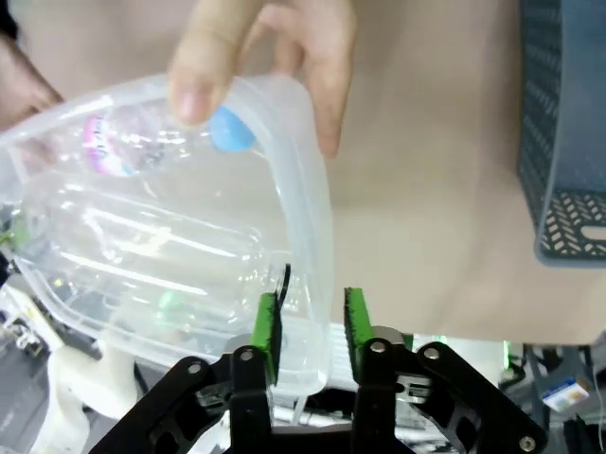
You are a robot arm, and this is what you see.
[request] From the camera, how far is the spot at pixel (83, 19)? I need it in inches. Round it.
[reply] Looks like 13 in.
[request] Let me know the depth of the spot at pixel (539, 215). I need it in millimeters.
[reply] Its depth is about 235 mm.
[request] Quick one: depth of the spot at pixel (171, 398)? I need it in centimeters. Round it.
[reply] The spot at pixel (171, 398) sits about 9 cm away.
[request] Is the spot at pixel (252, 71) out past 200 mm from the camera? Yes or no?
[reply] Yes
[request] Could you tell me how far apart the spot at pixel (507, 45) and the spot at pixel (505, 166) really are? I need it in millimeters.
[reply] They're about 131 mm apart.
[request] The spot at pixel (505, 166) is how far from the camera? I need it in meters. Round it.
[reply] That's 0.32 m.
